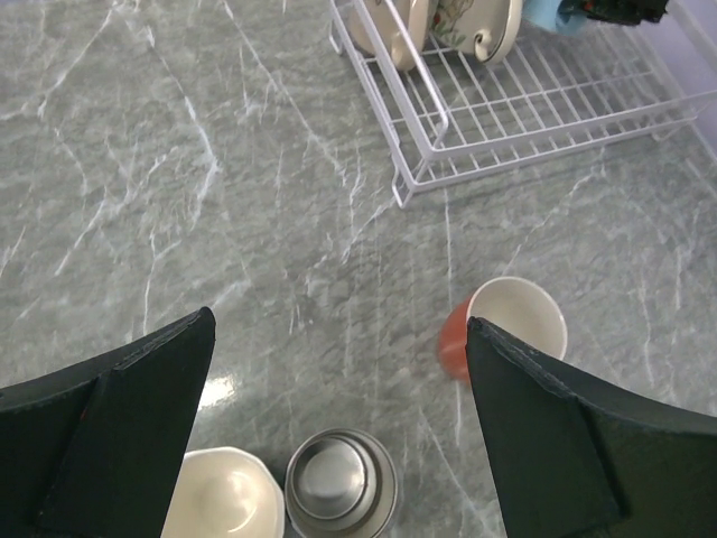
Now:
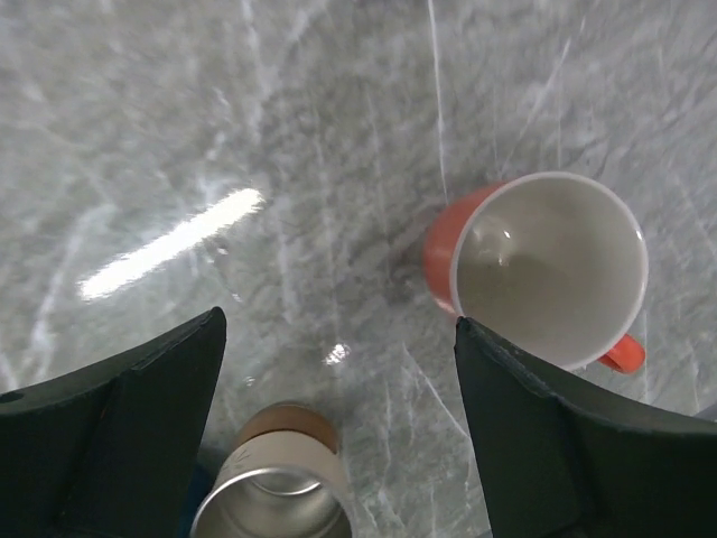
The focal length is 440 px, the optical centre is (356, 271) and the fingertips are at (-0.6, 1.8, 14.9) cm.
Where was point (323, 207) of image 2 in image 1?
[377, 307]
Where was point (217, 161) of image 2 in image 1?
[319, 270]
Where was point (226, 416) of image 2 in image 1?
[287, 440]
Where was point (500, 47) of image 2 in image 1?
[483, 241]
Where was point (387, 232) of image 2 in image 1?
[414, 329]
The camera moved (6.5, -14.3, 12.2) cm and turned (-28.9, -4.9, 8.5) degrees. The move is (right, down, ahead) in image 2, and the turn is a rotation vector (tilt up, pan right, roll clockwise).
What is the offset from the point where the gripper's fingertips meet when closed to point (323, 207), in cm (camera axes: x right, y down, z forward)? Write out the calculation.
In image 1: (377, 307)
Lens distortion: small
Without the rotation = (377, 307) rotated by (28.9, 4.9, -8.5) degrees = (407, 66)
Disparity in y = 66 - 207 = -141 px
Pixels from centre = 66 - 271 = -205 px
Depth = (focal length · move down - pixels from centre · move ahead) / disparity = (440 · (-14.3) - (-205) · 12.2) / (-141) = (-6292 - (-2501)) / (-141) = -3791 / (-141) = 26.9 cm
Right of the camera = (x - centre x) · depth / focal length = (323 - 356) · 26.9 / 440 = -2.0 cm
Down from the camera = (y - centre y) · depth / focal length = (207 - 271) · 26.9 / 440 = -3.9 cm
Offset = (right, down, depth) - fingertips = (-2.0, -3.9, 26.9) - (-0.6, 1.8, 14.9) = (-1.4, -5.7, 12.0) cm
Is that point where the fingertips would close? no
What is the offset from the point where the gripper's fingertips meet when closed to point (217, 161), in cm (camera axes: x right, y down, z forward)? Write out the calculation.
In image 1: (319, 270)
Lens distortion: small
Without the rotation = (319, 270) rotated by (28.9, 4.9, -8.5) degrees = (337, 32)
Disparity in y = 32 - 161 = -129 px
Pixels from centre = 32 - 271 = -239 px
Depth = (focal length · move down - pixels from centre · move ahead) / disparity = (440 · (-14.3) - (-239) · 12.2) / (-129) = (-6292 - (-2915.8)) / (-129) = -3376.2 / (-129) = 26.2 cm
Right of the camera = (x - centre x) · depth / focal length = (217 - 356) · 26.2 / 440 = -8.3 cm
Down from the camera = (y - centre y) · depth / focal length = (161 - 271) · 26.2 / 440 = -6.5 cm
Offset = (right, down, depth) - fingertips = (-8.3, -6.5, 26.2) - (-0.6, 1.8, 14.9) = (-7.7, -8.3, 11.3) cm
Is that point where the fingertips would close? no
